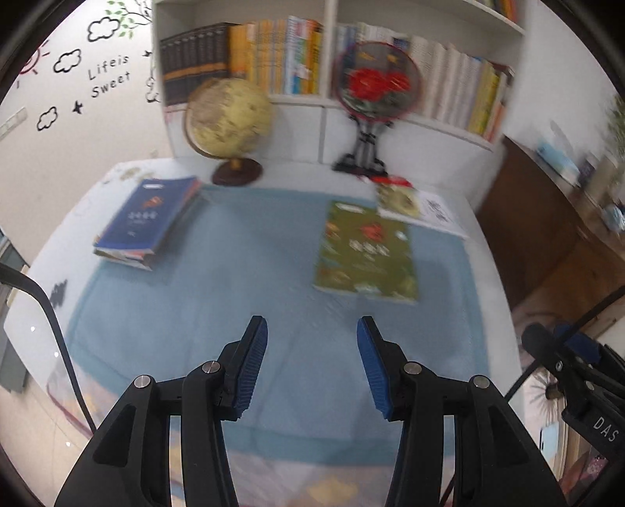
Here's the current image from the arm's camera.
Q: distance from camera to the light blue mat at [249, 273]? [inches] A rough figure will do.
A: About 15 in
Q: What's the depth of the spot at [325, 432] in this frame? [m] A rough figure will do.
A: About 0.24 m
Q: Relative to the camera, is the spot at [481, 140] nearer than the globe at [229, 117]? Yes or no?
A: No
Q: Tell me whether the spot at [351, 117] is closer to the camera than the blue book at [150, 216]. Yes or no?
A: No
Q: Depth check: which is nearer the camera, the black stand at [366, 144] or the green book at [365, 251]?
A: The green book
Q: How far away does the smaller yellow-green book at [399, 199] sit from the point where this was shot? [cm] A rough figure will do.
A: About 53 cm
